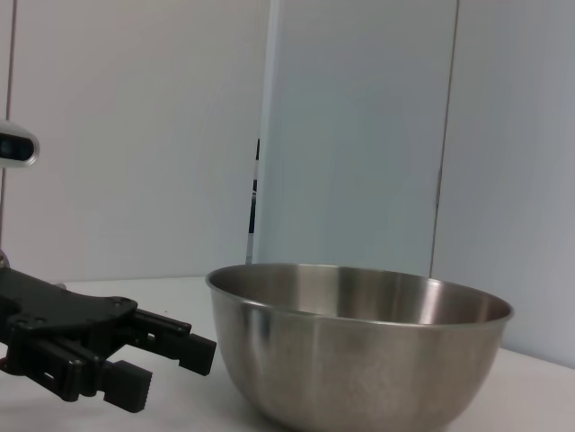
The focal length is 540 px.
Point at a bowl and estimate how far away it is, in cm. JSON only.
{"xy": [332, 348], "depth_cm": 31.9}
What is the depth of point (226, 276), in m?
0.446
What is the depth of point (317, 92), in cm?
88.5
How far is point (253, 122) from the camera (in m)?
0.951
